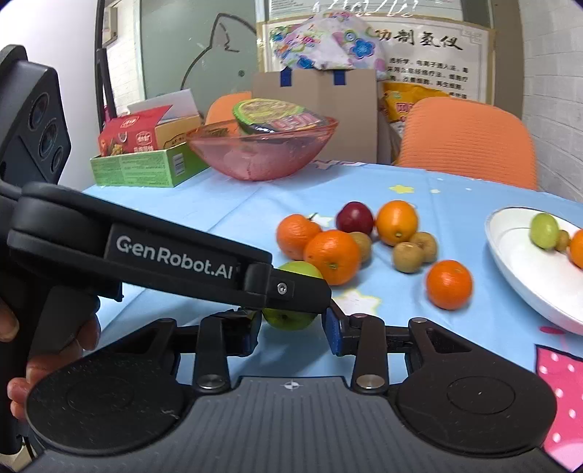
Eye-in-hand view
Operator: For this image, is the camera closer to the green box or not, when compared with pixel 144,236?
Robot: nope
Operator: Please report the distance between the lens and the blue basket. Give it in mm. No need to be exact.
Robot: not in frame
